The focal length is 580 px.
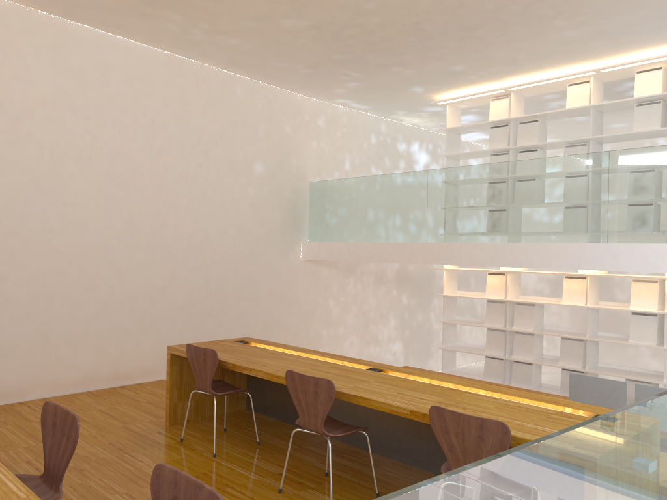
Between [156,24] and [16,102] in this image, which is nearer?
[16,102]

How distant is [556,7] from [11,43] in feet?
14.8

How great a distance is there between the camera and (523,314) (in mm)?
6516

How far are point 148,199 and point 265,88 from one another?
2.03 m

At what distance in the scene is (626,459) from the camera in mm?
2219

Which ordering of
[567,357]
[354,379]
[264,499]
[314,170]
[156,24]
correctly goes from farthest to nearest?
1. [314,170]
2. [567,357]
3. [156,24]
4. [354,379]
5. [264,499]

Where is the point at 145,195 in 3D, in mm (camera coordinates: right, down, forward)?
(-1882, -545, 5786)

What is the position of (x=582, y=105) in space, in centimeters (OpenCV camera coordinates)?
(262, -151, 607)

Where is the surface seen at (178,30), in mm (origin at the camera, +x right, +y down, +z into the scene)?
(-1461, -2062, 5433)

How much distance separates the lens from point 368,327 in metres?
8.19

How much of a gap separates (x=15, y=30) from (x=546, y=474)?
527 cm

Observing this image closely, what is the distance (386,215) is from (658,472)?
169 inches

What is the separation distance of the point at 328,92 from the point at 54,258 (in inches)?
145

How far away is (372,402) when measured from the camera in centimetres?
294

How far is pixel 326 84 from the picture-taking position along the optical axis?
6801 mm

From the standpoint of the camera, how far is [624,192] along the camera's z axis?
4.68 metres

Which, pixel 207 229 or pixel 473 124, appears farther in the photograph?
pixel 473 124

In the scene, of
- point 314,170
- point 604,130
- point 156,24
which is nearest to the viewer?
point 156,24

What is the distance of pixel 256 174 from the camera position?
677 cm

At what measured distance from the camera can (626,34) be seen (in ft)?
16.6

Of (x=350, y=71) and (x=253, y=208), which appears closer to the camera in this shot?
(x=350, y=71)

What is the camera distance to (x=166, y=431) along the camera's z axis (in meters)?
4.26

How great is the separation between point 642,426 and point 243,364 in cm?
234
